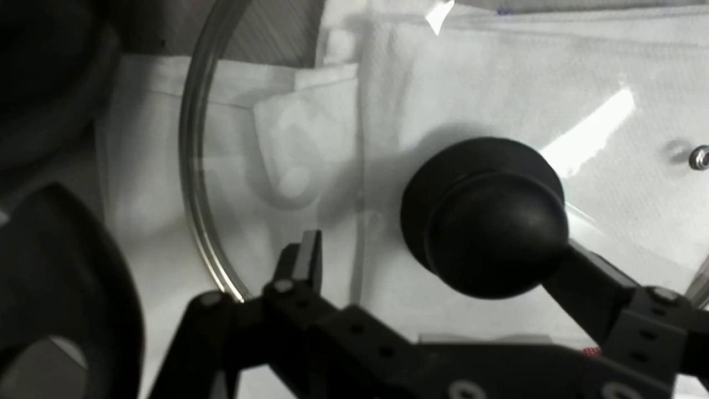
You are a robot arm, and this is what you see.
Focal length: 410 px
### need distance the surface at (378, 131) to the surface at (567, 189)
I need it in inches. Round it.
3 in

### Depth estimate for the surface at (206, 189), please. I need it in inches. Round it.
8 in

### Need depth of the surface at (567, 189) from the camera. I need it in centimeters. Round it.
18 cm

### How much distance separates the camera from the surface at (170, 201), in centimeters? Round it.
20 cm

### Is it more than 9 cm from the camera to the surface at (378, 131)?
Yes

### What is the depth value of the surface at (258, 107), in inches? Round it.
7 in

